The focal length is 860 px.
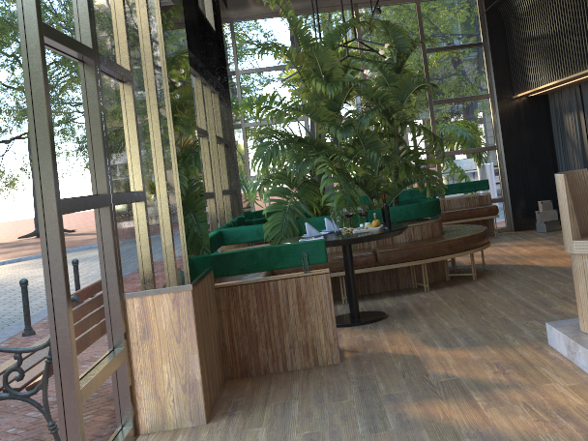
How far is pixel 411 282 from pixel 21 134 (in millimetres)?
5674

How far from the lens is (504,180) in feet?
42.8

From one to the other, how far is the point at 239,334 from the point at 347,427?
5.34ft

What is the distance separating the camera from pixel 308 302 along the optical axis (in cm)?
599

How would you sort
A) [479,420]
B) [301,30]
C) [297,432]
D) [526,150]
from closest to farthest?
[479,420] → [297,432] → [301,30] → [526,150]

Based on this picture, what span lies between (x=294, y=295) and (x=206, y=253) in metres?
0.68

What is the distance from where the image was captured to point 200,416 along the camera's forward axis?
503cm

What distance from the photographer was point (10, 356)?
3406 mm

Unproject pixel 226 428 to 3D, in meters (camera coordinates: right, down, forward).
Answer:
(-0.35, 1.11, 4.89)

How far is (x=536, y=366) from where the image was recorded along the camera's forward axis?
203 inches

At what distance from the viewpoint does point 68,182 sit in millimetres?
4363

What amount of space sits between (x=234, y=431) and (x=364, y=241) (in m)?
2.54

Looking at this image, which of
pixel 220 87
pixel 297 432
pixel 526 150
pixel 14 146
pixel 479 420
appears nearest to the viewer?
pixel 14 146

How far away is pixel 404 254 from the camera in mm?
8369

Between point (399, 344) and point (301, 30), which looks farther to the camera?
point (301, 30)

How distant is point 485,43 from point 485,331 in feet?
25.2

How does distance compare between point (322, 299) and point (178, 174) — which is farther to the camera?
point (322, 299)

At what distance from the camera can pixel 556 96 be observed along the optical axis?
12.2 m

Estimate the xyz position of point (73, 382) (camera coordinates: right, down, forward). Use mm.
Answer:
(-951, 692, 3986)

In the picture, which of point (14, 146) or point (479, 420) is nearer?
point (14, 146)

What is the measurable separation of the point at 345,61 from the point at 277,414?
883 cm

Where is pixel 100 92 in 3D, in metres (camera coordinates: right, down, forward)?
(-1.09, -0.73, 4.93)

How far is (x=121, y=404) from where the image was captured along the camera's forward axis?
4971 mm
